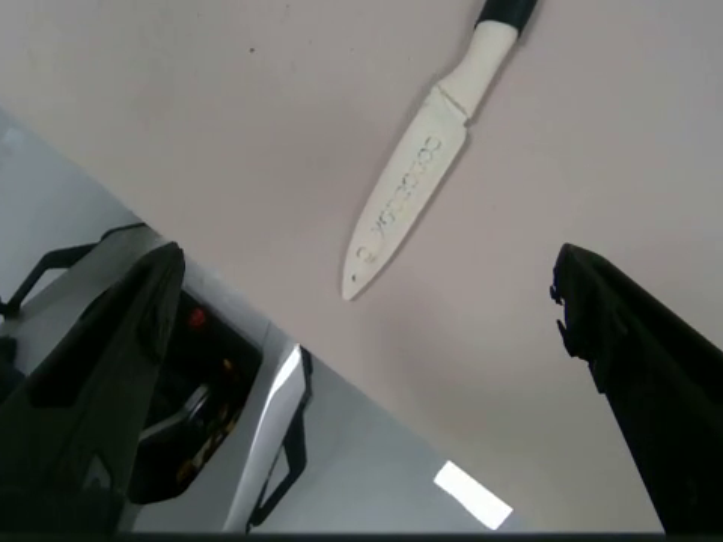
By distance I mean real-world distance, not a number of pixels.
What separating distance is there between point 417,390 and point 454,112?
13.4 cm

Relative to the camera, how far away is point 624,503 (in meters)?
0.23

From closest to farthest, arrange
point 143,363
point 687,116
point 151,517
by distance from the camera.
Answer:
point 143,363 → point 687,116 → point 151,517

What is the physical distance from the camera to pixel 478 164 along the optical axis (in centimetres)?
23.9

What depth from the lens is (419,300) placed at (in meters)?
0.24

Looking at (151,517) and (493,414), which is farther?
(151,517)

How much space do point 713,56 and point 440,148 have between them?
0.12m

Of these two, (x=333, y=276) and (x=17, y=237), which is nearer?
(x=333, y=276)

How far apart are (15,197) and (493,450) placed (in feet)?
3.75

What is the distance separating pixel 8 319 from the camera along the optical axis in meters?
0.88

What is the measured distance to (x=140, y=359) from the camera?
94 mm

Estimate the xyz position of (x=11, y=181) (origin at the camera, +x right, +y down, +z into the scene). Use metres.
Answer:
(-0.746, -0.191, 1.007)

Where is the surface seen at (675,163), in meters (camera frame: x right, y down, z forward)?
(0.141, -0.048, 0.226)

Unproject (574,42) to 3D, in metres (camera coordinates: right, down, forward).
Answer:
(0.100, -0.107, 0.234)

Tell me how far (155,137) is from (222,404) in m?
0.71

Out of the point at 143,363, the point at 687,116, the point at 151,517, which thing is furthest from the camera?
the point at 151,517

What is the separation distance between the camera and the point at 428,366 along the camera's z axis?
23.4 cm

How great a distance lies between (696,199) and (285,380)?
27.93 inches

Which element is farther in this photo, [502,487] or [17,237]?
[17,237]

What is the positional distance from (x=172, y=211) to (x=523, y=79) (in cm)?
18.2

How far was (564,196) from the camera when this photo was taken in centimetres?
23.3

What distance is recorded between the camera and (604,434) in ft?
0.74

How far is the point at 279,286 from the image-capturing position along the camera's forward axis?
23.9cm
